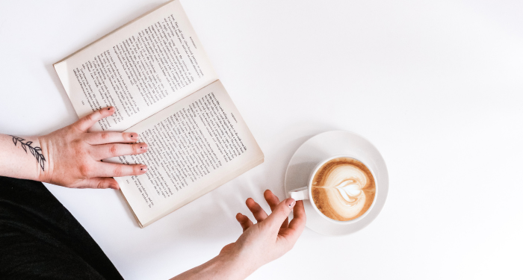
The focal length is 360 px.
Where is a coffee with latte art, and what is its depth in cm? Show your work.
Location: (343, 189)
Opposite edges: (312, 196), (374, 181)
Size in pixels = sqrt((374 - 312)^2 + (196 - 181)^2) = 64 px
Physical size ≈ 9.0 cm
Depth = focal length * physical size / size in pixels = 360 * 9.0 / 64 = 50.6 cm
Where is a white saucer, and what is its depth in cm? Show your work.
Location: (325, 151)
Opposite edges: (322, 133), (355, 231)
Size in pixels = sqrt((355 - 322)^2 + (231 - 133)^2) = 103 px
Physical size ≈ 15.9 cm
Depth = focal length * physical size / size in pixels = 360 * 15.9 / 103 = 55.6 cm
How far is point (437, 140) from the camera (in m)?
0.57
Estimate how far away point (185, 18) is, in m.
0.55
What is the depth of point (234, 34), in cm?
56.0
